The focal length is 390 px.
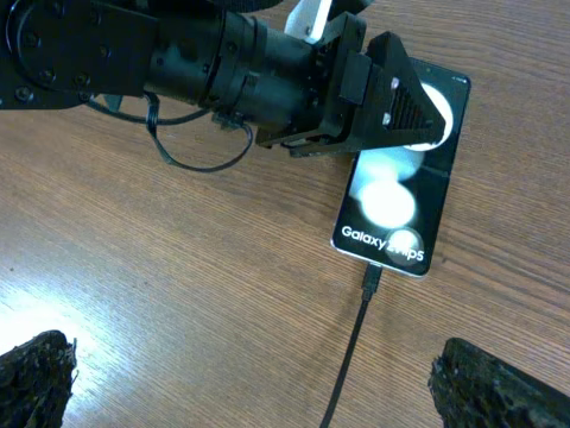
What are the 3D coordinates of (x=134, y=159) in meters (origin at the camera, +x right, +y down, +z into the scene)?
(-0.148, -0.053, 0.369)

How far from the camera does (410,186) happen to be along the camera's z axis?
292mm

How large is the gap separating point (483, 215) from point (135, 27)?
25.1 centimetres

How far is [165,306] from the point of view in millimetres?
312

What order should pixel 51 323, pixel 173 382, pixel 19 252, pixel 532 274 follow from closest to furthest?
pixel 532 274 < pixel 173 382 < pixel 51 323 < pixel 19 252

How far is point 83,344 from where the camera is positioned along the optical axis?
31.8 cm

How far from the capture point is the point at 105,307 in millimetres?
324

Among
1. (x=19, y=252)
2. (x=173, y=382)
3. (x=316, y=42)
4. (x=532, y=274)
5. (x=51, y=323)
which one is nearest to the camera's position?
(x=316, y=42)

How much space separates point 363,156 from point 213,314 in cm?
17.0

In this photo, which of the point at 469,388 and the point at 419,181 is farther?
the point at 419,181

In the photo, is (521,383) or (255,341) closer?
(521,383)

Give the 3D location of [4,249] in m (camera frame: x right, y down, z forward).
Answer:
(-0.285, 0.036, 0.370)

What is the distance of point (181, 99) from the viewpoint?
0.200m

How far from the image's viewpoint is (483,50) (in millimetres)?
324

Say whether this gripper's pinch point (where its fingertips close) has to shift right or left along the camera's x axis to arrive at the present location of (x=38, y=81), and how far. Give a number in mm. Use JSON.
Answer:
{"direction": "left", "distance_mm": 84}

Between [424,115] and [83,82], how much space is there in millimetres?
192

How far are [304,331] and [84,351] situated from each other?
0.622 ft

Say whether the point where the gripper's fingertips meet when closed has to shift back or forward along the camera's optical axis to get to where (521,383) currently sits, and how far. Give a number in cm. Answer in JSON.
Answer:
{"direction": "back", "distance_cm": 2.2}

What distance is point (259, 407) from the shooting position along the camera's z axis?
0.893 feet

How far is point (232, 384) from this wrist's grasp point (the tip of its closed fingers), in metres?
0.210

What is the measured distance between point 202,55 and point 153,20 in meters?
0.032

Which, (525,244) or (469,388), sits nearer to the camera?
(469,388)

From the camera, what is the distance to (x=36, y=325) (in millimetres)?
334

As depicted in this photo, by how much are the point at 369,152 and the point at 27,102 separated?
0.230 meters

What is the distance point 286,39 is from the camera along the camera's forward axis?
207 mm

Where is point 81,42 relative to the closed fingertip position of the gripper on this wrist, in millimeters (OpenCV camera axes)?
(-69, -99, 44)

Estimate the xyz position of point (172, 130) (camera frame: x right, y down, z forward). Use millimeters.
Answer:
(-110, -82, 370)
